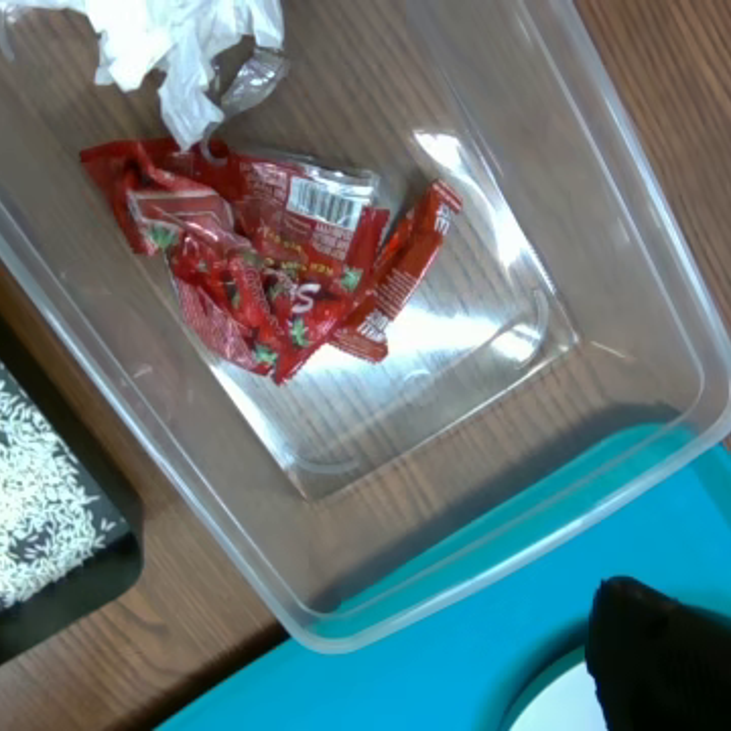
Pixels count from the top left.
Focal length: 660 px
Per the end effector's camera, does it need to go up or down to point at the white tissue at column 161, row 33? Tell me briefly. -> Up, in the camera frame.
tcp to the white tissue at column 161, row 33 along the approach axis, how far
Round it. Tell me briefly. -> Roughly 19cm.
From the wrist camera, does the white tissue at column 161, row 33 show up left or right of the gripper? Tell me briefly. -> Left!
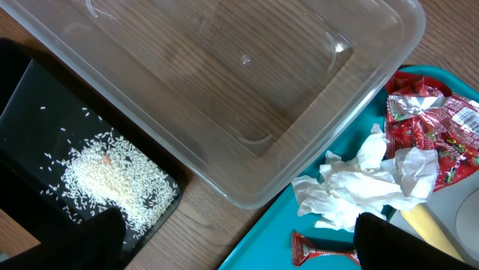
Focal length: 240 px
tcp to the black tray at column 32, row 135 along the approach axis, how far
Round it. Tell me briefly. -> Roughly 21cm.
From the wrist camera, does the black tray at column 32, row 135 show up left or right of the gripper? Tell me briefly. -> Left!
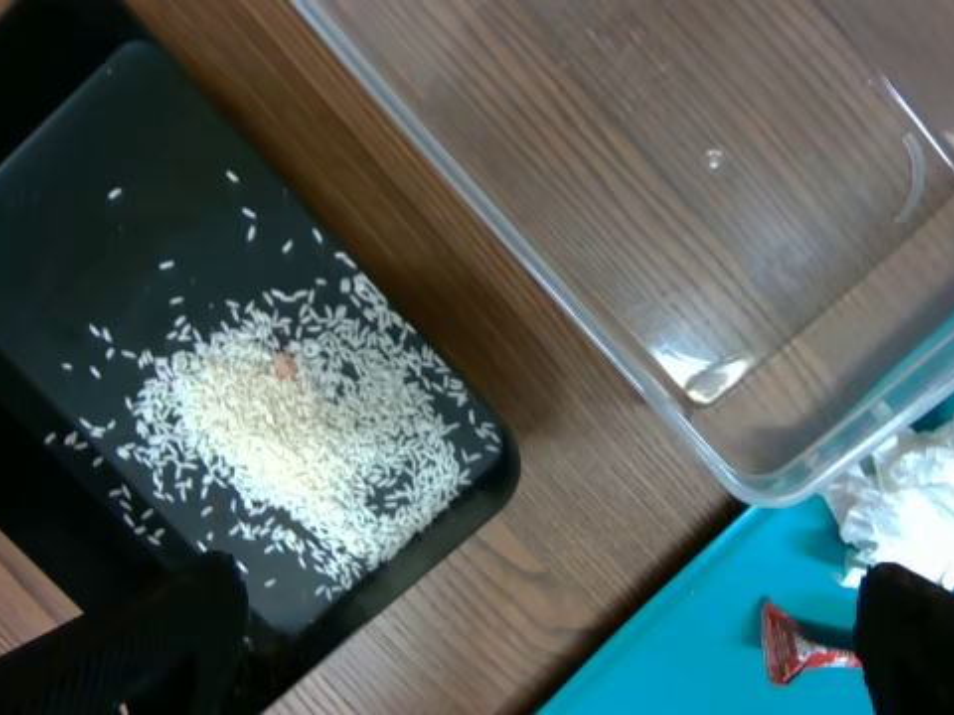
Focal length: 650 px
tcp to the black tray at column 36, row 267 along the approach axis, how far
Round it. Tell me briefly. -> Roughly 21cm.
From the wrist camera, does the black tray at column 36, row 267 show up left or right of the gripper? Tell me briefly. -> Left!
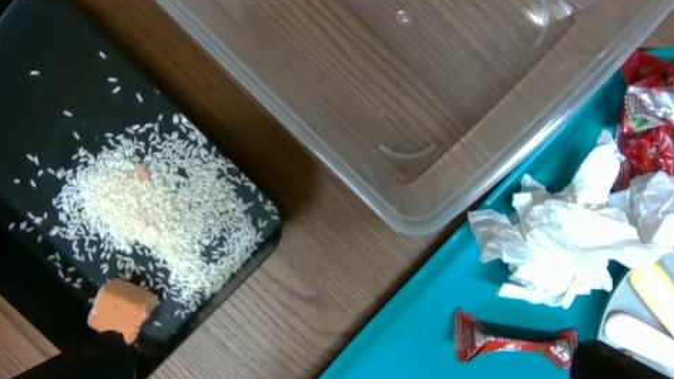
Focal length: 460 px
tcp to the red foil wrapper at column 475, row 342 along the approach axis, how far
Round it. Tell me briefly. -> Roughly 16cm.
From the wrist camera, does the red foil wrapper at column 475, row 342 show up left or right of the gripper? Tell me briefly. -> Right!
